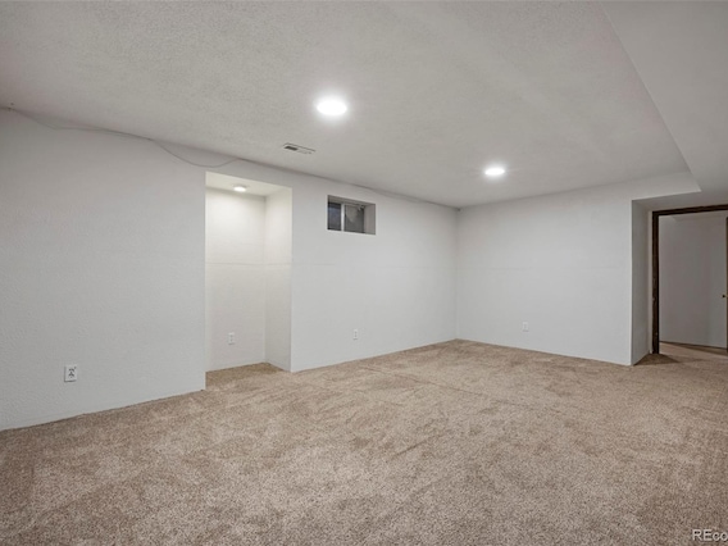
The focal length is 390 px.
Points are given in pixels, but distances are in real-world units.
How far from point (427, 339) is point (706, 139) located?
163 inches

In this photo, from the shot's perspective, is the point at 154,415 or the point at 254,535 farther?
the point at 154,415

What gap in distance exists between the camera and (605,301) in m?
4.99

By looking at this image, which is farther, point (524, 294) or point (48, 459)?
point (524, 294)

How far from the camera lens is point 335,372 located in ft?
14.3

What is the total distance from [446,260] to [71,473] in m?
5.41

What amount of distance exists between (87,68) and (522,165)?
12.3 ft

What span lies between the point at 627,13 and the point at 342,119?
1.88 m

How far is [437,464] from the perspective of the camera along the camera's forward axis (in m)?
2.25

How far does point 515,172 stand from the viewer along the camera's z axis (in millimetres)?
4322

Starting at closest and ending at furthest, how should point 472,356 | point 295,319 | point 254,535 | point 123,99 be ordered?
point 254,535 → point 123,99 → point 295,319 → point 472,356

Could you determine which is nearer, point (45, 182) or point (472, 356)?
point (45, 182)

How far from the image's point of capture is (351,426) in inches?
111

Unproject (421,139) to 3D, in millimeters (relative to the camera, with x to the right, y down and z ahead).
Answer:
(493, -1154, 3324)

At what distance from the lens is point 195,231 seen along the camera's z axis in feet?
11.9

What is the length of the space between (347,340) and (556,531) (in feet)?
11.3

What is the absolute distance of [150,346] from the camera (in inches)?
132

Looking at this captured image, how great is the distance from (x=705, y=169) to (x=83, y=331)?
5.47m

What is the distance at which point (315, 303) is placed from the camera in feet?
15.0

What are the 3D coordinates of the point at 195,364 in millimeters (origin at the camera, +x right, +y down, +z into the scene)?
(-1575, 858, 3617)

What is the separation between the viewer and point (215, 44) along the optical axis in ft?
6.49

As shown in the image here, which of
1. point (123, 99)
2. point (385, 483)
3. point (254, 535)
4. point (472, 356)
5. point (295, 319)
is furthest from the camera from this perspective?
point (472, 356)

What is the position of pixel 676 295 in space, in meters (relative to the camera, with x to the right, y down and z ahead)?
(5.35, 0.38, 6.59)
